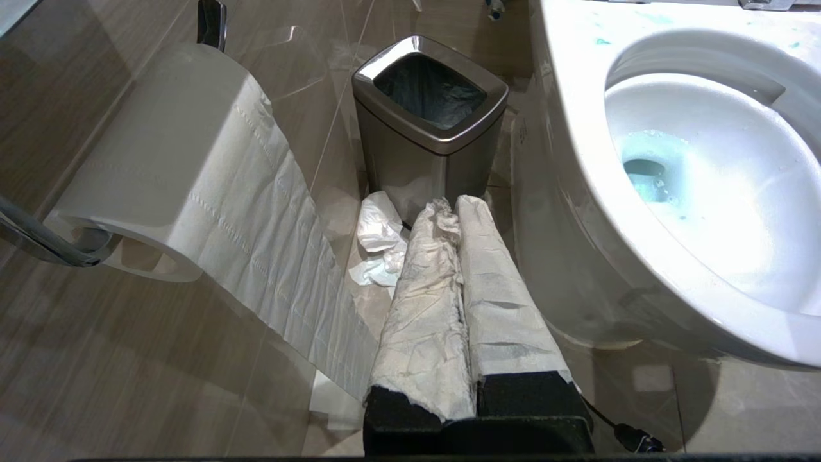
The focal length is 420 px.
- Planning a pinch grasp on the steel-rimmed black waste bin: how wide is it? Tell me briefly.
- Somewhere near 24.7 cm.
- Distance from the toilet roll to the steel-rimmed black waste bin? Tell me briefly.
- Around 47.7 cm, point to point.
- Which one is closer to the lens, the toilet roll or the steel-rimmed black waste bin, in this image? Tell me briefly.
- The toilet roll is nearer the lens.
